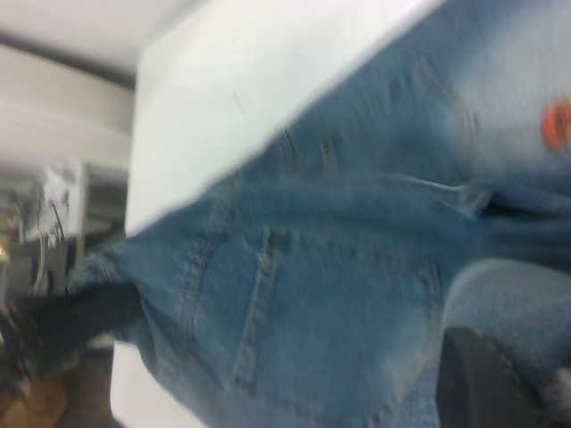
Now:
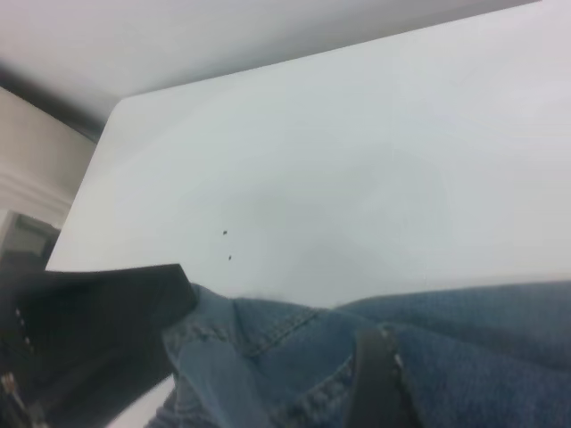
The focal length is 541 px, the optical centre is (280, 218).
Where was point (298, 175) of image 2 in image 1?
[267, 41]
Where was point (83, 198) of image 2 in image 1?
[139, 128]
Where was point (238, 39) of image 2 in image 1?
out of view
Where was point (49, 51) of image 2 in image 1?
[85, 27]
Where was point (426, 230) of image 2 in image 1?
[335, 36]
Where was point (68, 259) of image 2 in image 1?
[142, 171]
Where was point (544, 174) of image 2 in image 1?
out of view
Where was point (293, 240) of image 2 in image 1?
[273, 79]
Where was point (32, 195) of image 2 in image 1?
[102, 143]
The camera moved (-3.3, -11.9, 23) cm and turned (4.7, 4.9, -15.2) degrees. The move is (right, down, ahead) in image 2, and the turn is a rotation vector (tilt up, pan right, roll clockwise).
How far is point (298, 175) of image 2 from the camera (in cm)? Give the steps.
In image 1: (267, 41)
Lens distortion: small
Corrected for the turn = (267, 41) rotated by (-4.7, -4.9, 15.2) degrees = (262, 85)
Shift in y = 85 - 175 = -90 px
Pixels from centre = 85 - 218 = -133 px
Depth = (focal length * move down - pixels from centre * move ahead) / shift = (541 * (-11.9) - (-133) * 23) / (-90) = (-6437.9 - (-3059)) / (-90) = -3378.9 / (-90) = 37.5 cm
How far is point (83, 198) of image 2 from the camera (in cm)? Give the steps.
In image 1: (139, 128)
Lens distortion: small
Corrected for the turn = (139, 128) rotated by (-4.7, -4.9, 15.2) degrees = (114, 131)
Shift in y = 131 - 198 = -67 px
Pixels from centre = 131 - 218 = -87 px
Depth = (focal length * move down - pixels from centre * move ahead) / shift = (541 * (-11.9) - (-87) * 23) / (-67) = (-6437.9 - (-2001)) / (-67) = -4436.9 / (-67) = 66.2 cm
